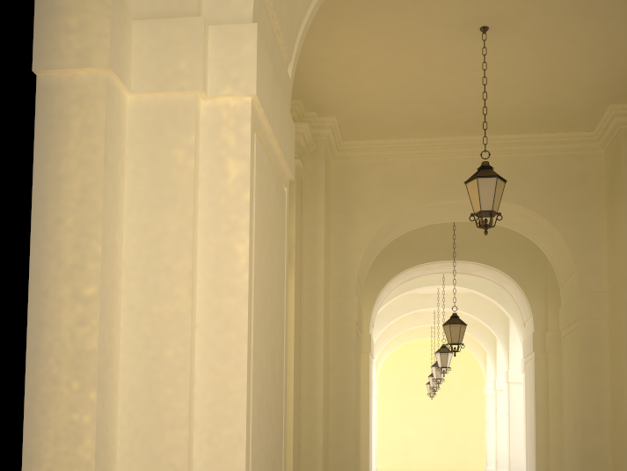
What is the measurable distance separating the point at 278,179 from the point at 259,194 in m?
0.71

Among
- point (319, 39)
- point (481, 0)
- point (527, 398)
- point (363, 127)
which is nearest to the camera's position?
point (481, 0)

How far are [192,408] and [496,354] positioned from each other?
26.5 m

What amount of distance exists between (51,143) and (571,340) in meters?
10.6

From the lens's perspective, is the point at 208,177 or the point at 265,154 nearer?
the point at 208,177

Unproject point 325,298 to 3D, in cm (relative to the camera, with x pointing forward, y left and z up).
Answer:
(1226, -19, -98)

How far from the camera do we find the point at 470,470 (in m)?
36.4

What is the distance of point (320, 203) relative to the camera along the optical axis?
1234cm

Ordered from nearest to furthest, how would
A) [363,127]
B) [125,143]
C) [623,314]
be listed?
1. [125,143]
2. [623,314]
3. [363,127]

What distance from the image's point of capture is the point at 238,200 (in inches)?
177

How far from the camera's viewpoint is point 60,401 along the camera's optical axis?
3913 millimetres

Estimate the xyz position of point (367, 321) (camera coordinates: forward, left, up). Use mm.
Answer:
(17290, -1207, -1922)

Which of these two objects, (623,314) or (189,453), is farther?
(623,314)

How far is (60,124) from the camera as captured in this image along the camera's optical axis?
4.30 m

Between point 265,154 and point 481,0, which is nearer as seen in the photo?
point 265,154

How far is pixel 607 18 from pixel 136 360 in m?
7.75

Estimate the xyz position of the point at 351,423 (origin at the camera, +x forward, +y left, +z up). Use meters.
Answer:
(12.36, -0.62, -3.05)

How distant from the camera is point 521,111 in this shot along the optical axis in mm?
12203

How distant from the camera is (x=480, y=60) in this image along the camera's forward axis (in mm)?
10704

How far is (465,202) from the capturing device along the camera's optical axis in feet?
43.7

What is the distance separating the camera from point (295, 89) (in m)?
11.6

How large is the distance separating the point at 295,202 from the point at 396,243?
6490mm

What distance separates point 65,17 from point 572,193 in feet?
33.3
